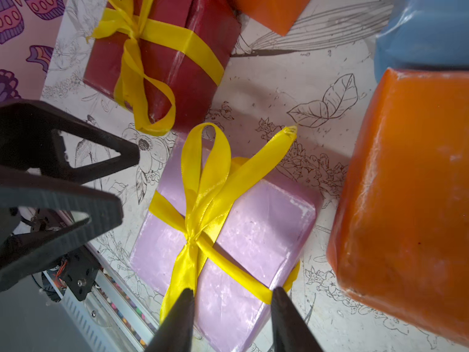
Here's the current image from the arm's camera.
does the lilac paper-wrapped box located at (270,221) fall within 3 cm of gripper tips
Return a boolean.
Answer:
False
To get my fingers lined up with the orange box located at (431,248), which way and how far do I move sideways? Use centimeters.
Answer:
10 to the right
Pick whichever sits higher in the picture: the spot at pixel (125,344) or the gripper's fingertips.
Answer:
The gripper's fingertips
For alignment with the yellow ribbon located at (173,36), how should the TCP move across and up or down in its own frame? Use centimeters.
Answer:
6 to the left, 11 up
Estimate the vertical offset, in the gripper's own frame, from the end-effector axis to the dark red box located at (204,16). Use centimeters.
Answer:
13 up
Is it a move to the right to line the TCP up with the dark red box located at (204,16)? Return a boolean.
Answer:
False
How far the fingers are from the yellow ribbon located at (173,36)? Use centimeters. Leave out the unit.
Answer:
21
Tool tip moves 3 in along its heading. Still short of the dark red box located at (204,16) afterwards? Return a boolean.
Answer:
True
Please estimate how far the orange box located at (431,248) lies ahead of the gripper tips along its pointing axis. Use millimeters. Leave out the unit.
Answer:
22
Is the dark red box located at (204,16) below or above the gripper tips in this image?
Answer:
Above
